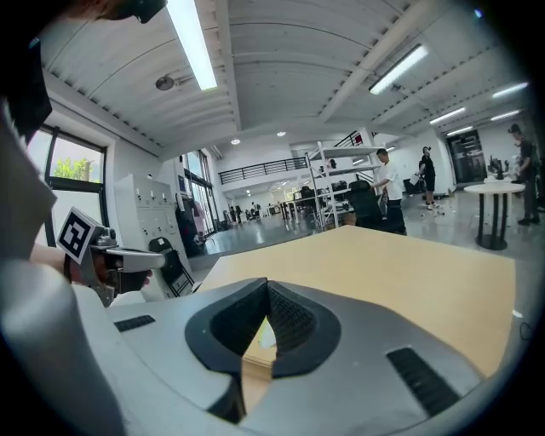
Given the tissue at pixel (x=267, y=337) and the spot at pixel (x=249, y=208), return the one closer to the camera. Tell me briefly. Looks like the tissue at pixel (x=267, y=337).
Given the spot at pixel (x=261, y=174) and the spot at pixel (x=174, y=153), return the one closer to the camera. Tell me briefly. Looks like the spot at pixel (x=174, y=153).
Given the spot at pixel (x=174, y=272) and the spot at pixel (x=282, y=255), return the one closer to the camera. Tell me briefly. Looks like the spot at pixel (x=282, y=255).
Given the spot at pixel (x=209, y=209) and the spot at pixel (x=207, y=138), return the one closer to the camera. Tell me briefly. Looks like the spot at pixel (x=207, y=138).
Report the point-to-point distance between the spot at pixel (x=174, y=153) and the tissue at pixel (x=267, y=337). (in m) Tell me briefly. Approximately 3.21 m.
